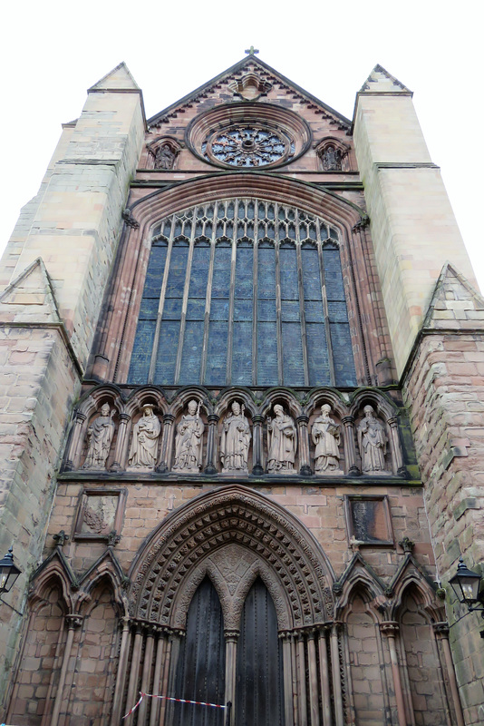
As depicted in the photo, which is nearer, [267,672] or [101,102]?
[267,672]

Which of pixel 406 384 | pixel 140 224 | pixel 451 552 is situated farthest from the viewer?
pixel 140 224

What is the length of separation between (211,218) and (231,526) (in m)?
7.41

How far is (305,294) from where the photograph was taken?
11289 millimetres

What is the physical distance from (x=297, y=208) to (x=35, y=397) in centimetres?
788

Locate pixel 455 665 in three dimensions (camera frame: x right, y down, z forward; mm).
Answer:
(2487, 3522, 6566)

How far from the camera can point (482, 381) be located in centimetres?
737

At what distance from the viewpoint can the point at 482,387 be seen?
7297 mm

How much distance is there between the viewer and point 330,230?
12.5 metres

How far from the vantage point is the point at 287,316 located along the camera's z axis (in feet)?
35.9

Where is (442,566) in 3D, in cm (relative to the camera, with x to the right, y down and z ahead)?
(250, 254, 703)

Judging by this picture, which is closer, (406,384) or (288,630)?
(288,630)

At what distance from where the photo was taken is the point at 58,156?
13758mm

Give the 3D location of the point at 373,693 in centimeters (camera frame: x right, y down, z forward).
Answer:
(154, 385, 657)

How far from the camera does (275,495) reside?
7879mm

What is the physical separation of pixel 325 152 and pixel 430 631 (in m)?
11.5

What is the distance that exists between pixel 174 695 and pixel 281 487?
292 centimetres

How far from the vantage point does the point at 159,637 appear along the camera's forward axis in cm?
720

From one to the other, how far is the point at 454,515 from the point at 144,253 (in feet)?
26.4

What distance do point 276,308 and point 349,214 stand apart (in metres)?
3.12

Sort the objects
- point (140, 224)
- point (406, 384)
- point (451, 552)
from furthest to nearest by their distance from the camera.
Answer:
point (140, 224) > point (406, 384) > point (451, 552)

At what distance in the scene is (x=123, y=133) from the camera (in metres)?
12.5
